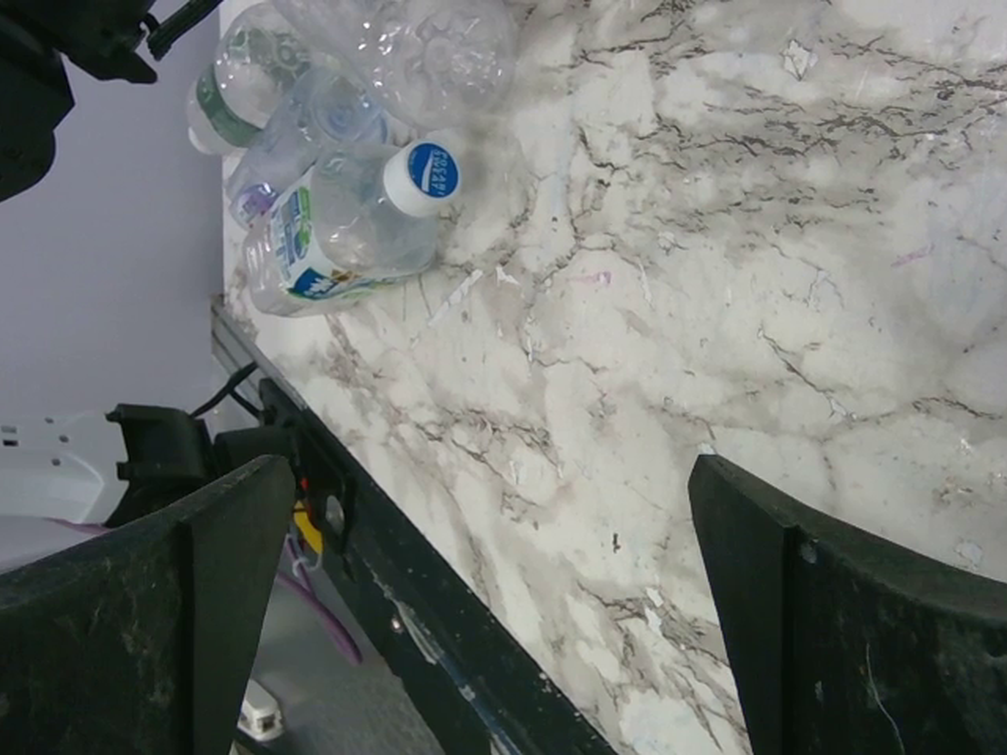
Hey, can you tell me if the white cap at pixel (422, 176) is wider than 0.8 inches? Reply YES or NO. YES.
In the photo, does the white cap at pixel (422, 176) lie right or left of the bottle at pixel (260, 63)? Right.
